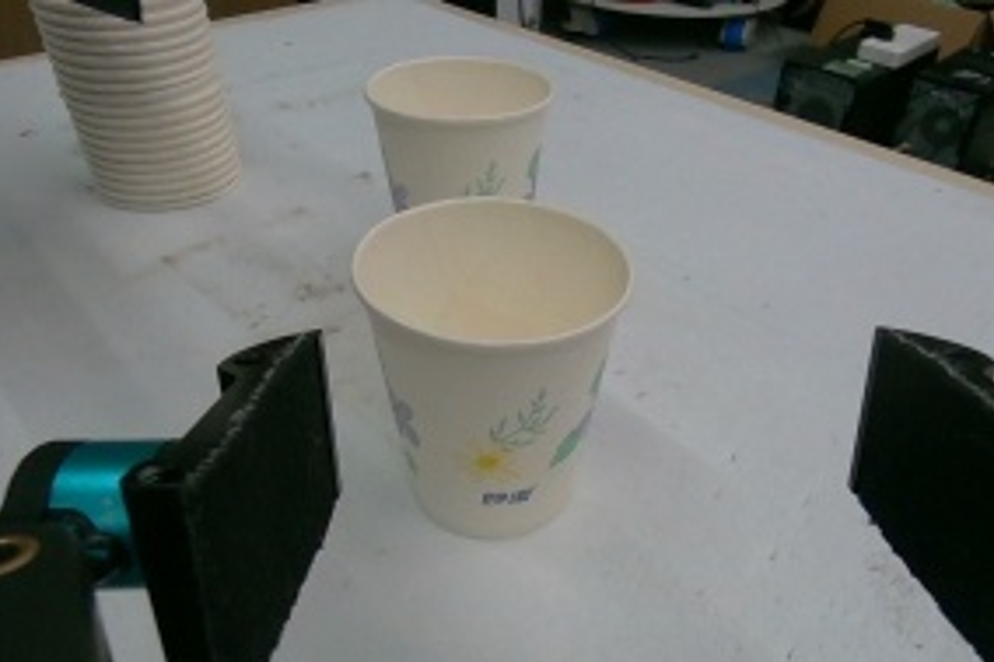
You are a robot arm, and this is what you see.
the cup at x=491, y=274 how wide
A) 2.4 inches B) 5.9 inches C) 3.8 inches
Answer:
A
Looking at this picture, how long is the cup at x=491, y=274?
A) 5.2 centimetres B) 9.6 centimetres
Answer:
B
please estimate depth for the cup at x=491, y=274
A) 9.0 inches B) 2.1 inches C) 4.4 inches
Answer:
A
